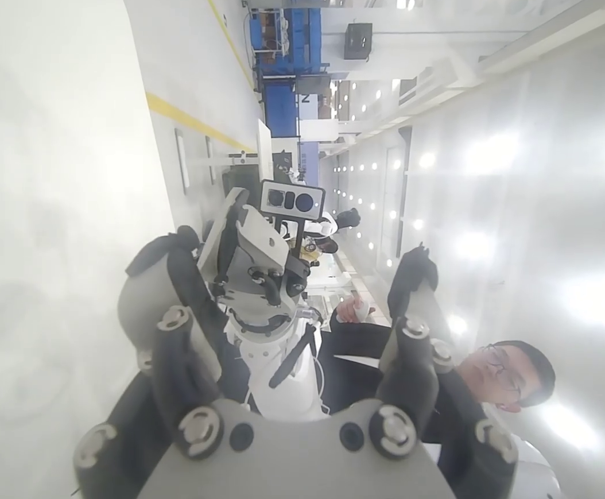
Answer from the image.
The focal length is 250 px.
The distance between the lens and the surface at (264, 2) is 4.3 meters.
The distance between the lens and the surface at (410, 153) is 5.7 meters.
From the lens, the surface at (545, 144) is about 3.2 meters away.
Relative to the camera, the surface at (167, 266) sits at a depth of 0.1 meters.
